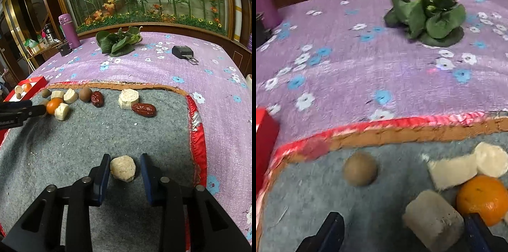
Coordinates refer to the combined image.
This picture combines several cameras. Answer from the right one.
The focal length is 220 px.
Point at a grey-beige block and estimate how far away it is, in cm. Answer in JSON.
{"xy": [434, 225], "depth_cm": 11.4}
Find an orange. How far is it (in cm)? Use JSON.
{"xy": [483, 200], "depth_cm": 11.9}
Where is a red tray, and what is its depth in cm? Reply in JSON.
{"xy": [265, 145], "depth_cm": 16.4}
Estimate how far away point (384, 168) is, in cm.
15.6
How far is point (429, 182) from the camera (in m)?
0.153
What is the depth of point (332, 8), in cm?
38.1
